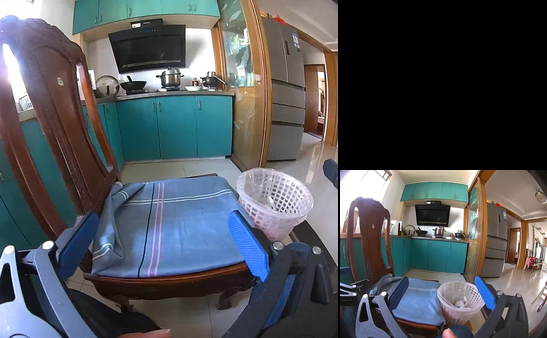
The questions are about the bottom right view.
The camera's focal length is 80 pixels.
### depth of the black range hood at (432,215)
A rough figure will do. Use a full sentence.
The estimated depth of the black range hood at (432,215) from the camera is 1.9 metres.

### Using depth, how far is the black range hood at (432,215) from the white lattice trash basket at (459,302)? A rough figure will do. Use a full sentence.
The Euclidean distance from the black range hood at (432,215) to the white lattice trash basket at (459,302) measures 2.0 metres.

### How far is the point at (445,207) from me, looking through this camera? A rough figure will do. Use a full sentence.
From the look of it, the point at (445,207) is 1.7 metres from the camera.

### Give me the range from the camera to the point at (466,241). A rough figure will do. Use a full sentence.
In camera coordinates, the point at (466,241) has a depth of 1.7 metres.

